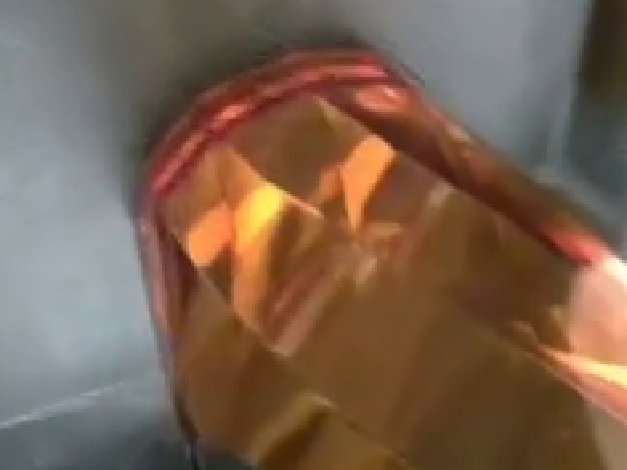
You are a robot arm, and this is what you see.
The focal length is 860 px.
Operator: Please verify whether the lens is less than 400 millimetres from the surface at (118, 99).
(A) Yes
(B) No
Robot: A
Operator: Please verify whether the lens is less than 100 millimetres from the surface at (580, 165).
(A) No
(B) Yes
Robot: A
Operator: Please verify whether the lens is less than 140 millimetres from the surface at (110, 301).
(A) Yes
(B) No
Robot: B
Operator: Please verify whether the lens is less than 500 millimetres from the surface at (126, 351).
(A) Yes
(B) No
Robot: A
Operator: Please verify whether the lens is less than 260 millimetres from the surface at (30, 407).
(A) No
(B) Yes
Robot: B
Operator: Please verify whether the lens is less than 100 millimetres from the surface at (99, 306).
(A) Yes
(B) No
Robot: B
